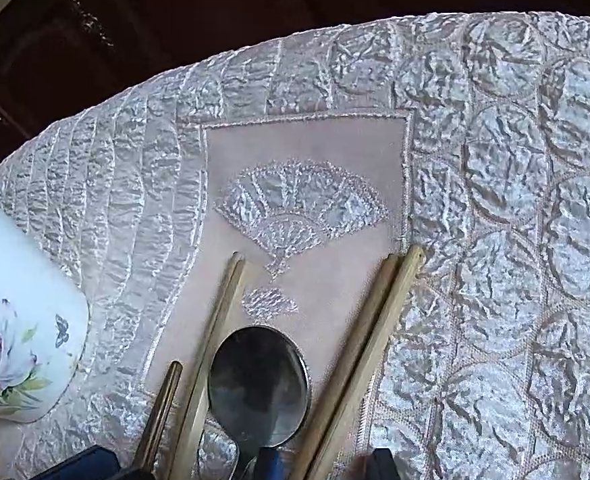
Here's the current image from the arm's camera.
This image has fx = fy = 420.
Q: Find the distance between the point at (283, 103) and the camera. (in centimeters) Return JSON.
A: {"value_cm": 17.7}
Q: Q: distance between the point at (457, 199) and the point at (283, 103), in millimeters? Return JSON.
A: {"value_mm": 85}
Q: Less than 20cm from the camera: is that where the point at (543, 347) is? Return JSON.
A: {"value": true}
